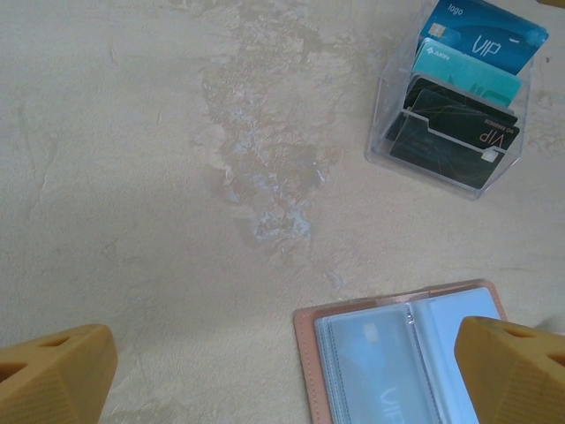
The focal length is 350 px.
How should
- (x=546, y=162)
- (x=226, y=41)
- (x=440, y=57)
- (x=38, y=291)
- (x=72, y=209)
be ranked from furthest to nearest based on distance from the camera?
(x=546, y=162) → (x=226, y=41) → (x=440, y=57) → (x=72, y=209) → (x=38, y=291)

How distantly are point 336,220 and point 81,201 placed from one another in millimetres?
171

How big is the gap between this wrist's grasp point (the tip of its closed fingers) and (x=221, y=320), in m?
0.125

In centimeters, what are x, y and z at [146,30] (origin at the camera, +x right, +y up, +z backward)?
(-10.7, 14.4, -27.4)

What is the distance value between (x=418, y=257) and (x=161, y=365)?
191 millimetres

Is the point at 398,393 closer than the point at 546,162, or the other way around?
the point at 398,393

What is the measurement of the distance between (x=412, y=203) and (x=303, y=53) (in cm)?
16.2

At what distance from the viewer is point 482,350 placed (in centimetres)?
8.3

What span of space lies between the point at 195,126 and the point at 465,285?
234mm

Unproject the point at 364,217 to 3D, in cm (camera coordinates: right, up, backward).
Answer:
(6.4, -0.6, -25.9)

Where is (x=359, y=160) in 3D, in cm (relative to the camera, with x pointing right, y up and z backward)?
(6.5, 4.0, -27.7)

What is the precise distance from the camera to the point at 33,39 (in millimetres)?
247

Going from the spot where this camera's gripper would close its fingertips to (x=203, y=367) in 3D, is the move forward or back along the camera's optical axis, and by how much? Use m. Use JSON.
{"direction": "forward", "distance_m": 0.103}

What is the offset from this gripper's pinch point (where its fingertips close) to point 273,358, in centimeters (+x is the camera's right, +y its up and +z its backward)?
(-0.4, -5.6, -11.4)

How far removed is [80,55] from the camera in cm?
25.2

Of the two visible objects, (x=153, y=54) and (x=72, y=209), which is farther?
(x=153, y=54)

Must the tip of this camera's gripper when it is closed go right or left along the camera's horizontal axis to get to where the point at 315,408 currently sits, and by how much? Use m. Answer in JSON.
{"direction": "right", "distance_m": 0.021}

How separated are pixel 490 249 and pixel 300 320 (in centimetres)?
17.2

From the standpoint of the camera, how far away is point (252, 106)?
272 mm

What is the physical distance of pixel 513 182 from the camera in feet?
1.018

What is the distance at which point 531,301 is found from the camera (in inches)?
10.55

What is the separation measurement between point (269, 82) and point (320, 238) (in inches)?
5.40

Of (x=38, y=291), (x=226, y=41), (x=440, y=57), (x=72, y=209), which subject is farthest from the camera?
(x=226, y=41)

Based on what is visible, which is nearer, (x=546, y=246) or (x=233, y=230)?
(x=233, y=230)

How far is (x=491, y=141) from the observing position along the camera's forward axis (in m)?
0.264

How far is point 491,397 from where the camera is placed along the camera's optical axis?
8.0cm

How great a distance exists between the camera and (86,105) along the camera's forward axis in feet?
0.782
